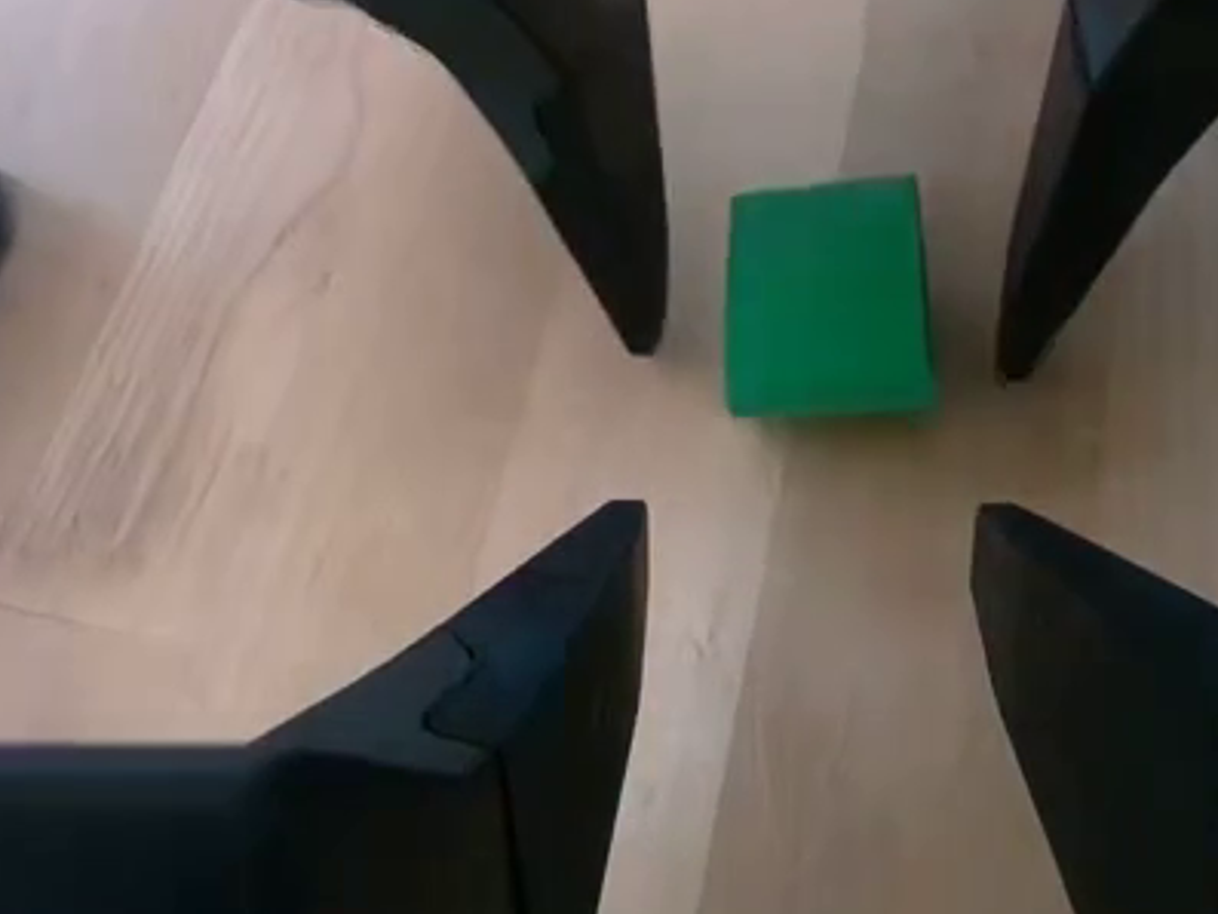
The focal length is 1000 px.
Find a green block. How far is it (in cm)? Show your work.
Position in the image: (826, 292)
Edges: (725, 295), (928, 295)
Size in the image = 928 - 725 = 203 px
Physical size: about 2.9 cm
Depth = focal length * physical size / size in the image = 1000 * 2.9 / 203 = 14.3 cm
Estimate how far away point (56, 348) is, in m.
0.199
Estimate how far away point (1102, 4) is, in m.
0.116
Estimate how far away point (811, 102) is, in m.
0.186
